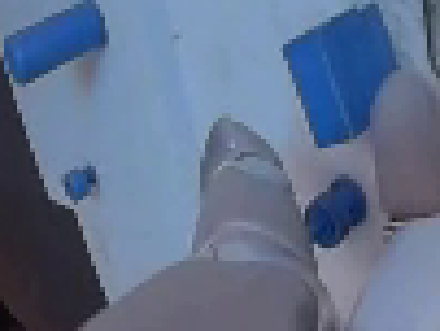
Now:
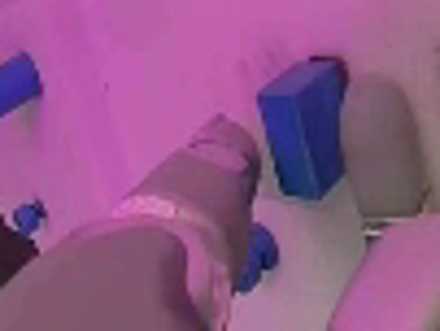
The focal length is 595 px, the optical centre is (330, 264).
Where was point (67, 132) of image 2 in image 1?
[131, 84]
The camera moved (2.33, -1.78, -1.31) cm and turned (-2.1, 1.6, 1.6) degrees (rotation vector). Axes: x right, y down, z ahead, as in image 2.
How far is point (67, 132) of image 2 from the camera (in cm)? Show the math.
In image 1: (131, 84)
Lens distortion: too large to triangulate
Depth: about 23.8 cm
